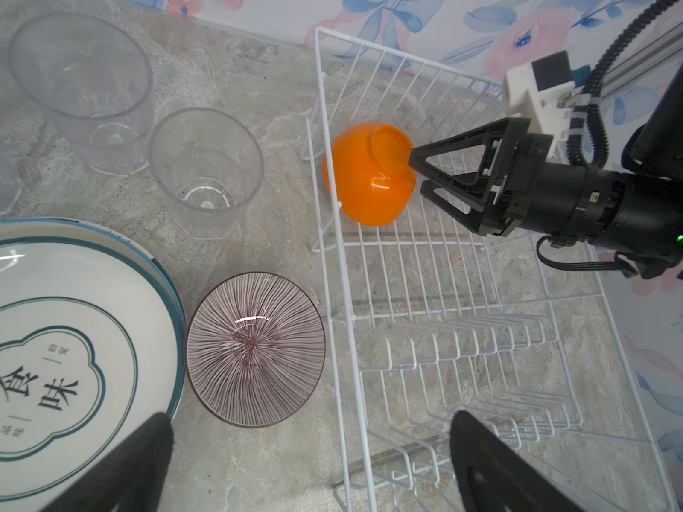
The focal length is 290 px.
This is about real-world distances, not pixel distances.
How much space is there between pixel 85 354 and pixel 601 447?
0.668 metres

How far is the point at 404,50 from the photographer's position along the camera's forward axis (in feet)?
1.572

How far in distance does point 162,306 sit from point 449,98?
1.778 ft

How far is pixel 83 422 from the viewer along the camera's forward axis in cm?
17.7

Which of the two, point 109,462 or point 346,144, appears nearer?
point 109,462

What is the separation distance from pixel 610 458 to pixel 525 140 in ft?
1.653

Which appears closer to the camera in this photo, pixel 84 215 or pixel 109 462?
pixel 109 462

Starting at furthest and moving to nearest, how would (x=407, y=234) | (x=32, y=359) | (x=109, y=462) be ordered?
(x=407, y=234)
(x=32, y=359)
(x=109, y=462)

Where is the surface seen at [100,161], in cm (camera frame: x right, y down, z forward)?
(-21.1, -7.8, 23.1)

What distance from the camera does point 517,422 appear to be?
15.91 inches

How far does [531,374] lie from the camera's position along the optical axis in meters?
0.439

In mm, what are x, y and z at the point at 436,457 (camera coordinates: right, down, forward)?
(107, 215, 335)

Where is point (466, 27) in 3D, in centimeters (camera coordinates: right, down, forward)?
(18.8, -32.7, 47.1)

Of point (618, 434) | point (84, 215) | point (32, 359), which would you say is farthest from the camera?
point (618, 434)

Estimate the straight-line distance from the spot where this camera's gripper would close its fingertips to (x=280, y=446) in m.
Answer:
0.214

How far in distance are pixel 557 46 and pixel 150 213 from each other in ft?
2.256

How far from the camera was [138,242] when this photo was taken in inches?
9.92

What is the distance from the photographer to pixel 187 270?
0.267 meters

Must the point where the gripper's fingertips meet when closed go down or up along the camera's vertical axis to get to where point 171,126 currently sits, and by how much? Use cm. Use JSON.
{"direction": "up", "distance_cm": 14.7}

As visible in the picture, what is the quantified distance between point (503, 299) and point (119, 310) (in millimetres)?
481

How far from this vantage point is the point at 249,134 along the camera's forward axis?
0.232 metres

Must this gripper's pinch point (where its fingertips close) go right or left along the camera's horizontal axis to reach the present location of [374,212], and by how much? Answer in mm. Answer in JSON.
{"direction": "right", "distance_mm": 45}

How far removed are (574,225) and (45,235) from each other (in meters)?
0.413

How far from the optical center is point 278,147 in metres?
0.346

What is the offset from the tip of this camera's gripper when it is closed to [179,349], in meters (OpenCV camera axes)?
(-0.115, 0.014, 0.116)

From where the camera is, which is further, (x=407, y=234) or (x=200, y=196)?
(x=407, y=234)

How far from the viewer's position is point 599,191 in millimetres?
246
